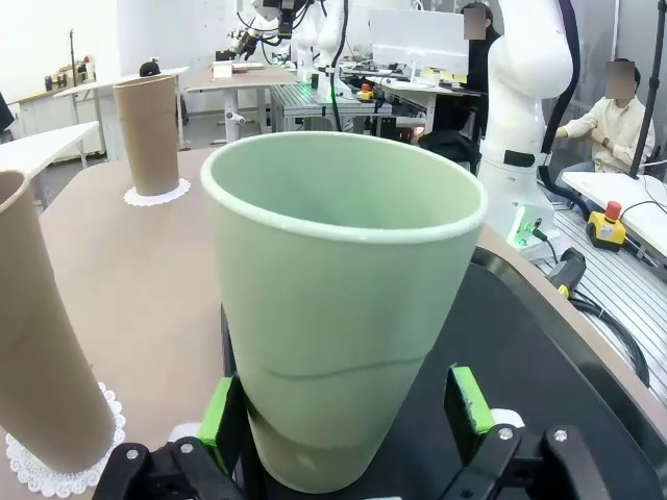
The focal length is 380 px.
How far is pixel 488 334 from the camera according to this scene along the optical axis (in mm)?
274

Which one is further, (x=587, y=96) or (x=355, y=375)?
(x=587, y=96)

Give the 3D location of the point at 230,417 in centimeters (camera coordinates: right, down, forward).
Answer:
(-3.4, 5.6, 11.8)

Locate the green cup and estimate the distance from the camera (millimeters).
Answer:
[339, 313], 90 millimeters

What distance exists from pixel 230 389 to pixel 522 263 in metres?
0.339

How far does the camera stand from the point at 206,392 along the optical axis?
226 mm

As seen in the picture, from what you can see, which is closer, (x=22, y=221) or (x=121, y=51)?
(x=22, y=221)

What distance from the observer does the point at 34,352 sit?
4.80 inches

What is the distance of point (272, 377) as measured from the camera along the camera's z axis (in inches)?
4.41

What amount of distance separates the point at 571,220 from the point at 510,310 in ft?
2.205

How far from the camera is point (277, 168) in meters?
0.137

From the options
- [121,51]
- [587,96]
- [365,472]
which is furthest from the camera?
[121,51]

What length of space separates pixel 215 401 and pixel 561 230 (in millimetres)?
843

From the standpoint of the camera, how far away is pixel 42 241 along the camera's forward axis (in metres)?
0.131

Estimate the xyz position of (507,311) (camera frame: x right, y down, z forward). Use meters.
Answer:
(0.151, 0.051, 0.297)

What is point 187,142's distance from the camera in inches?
145.24

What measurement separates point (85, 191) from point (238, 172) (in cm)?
51.6

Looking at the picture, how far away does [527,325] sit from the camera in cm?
28.3
